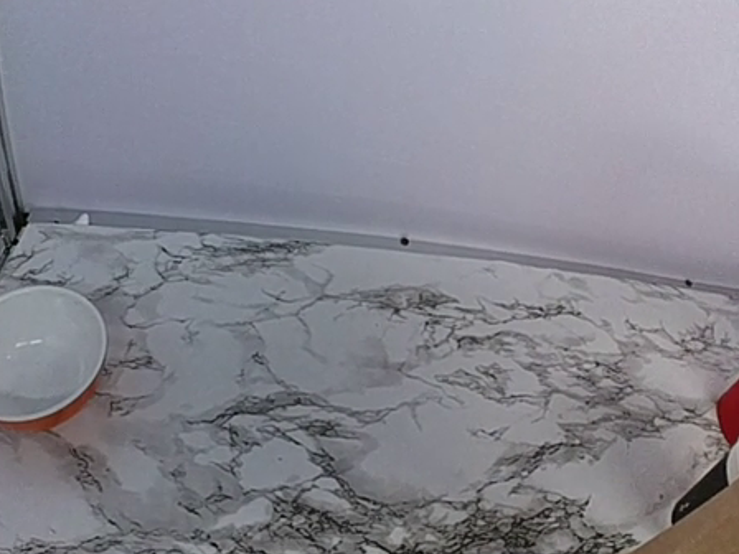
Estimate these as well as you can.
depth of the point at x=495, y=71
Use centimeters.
Depth: 48.2 centimeters.
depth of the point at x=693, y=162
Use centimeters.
Close to 55.8 centimeters.
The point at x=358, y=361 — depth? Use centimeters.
Depth: 45.5 centimeters.
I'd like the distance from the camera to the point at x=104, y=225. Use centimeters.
The camera is 53.1 centimeters from the point at x=104, y=225.
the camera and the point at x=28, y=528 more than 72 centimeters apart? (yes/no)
No
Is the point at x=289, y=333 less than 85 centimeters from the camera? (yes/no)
Yes
